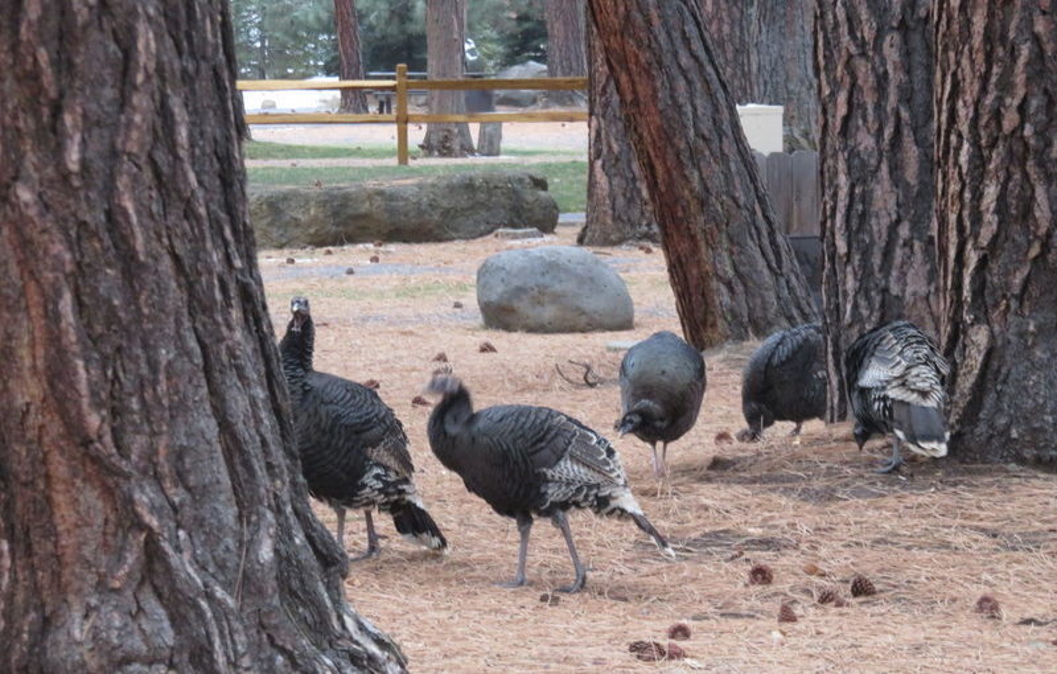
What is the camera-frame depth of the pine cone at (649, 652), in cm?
910.9
